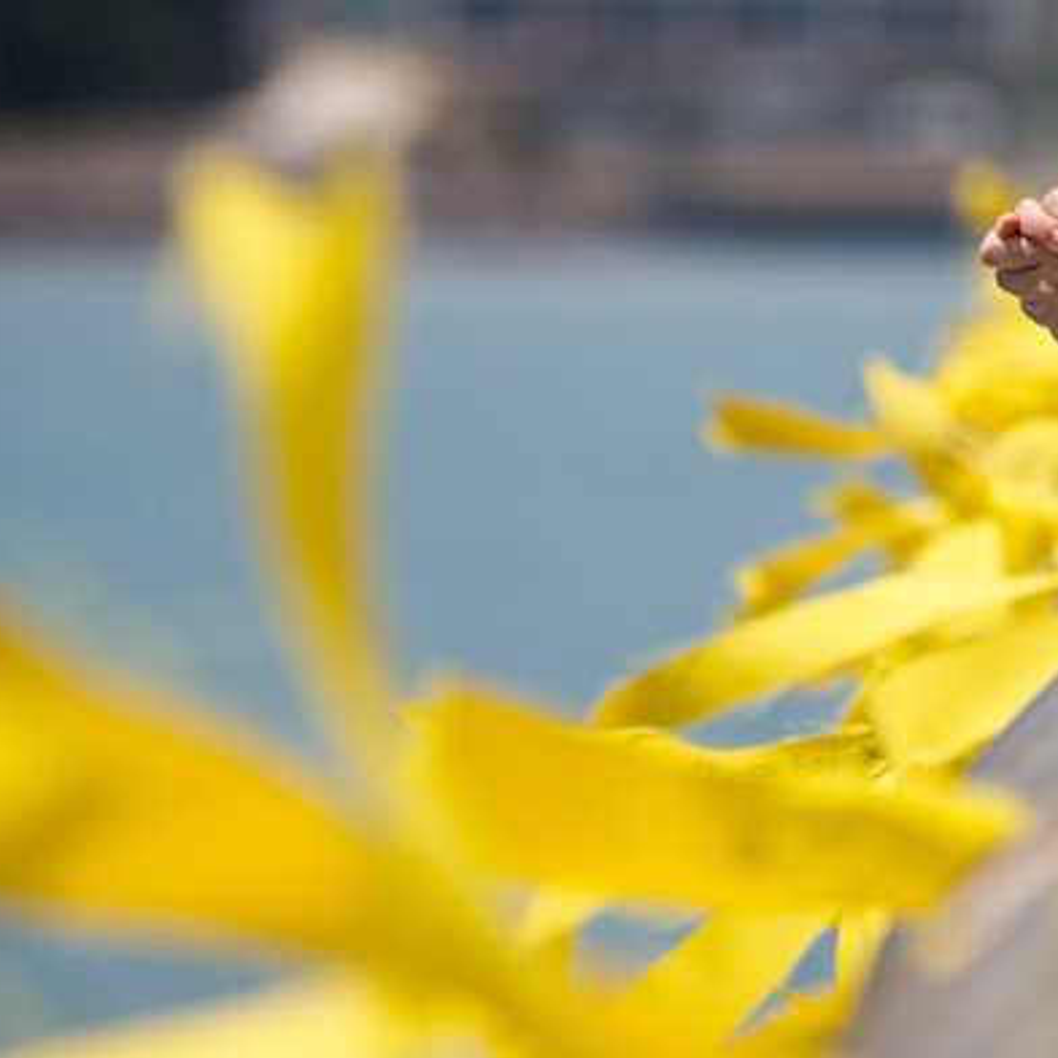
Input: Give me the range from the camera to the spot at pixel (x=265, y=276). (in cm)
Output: It's 68.6 centimeters away.
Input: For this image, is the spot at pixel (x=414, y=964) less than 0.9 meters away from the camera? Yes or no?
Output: yes
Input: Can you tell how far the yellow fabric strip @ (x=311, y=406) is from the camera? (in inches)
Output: Somewhere near 26.5 inches.
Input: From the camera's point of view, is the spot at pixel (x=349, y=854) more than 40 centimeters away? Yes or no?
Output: yes
